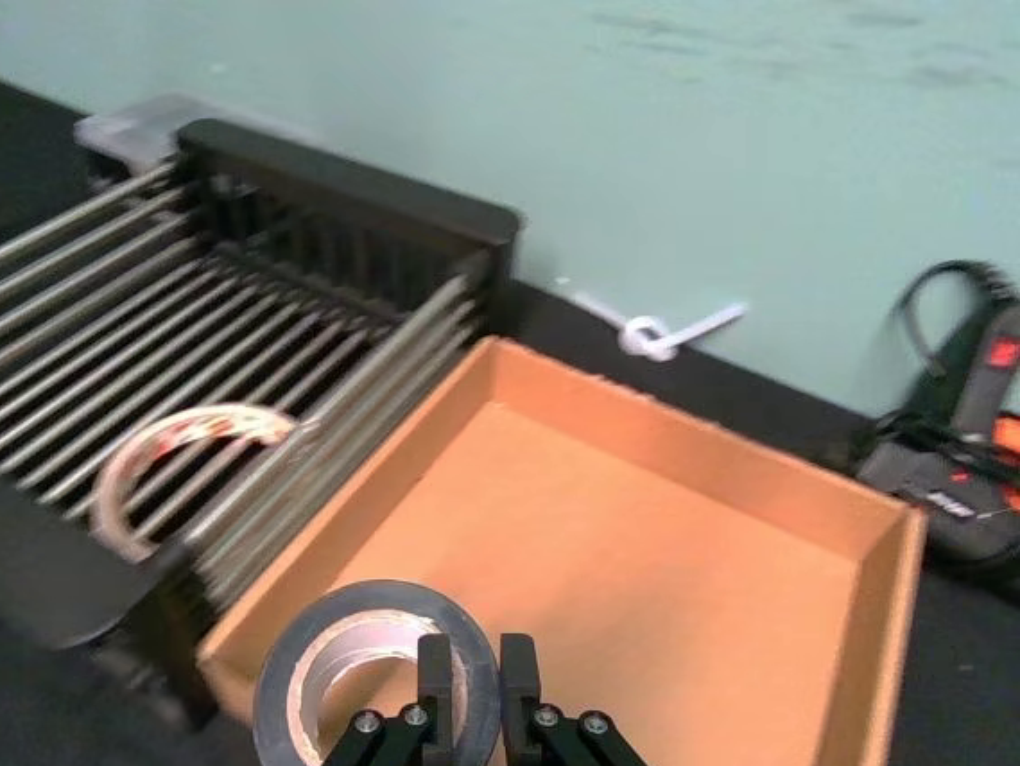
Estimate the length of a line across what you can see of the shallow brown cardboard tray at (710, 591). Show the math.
Real size ≈ 20.6 cm
Edges: (319, 517), (901, 669)
Apparent size = √((901 - 319)² + (669 - 517)²) = 602 px
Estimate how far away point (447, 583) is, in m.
0.293
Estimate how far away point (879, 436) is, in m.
0.303
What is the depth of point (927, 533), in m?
0.294
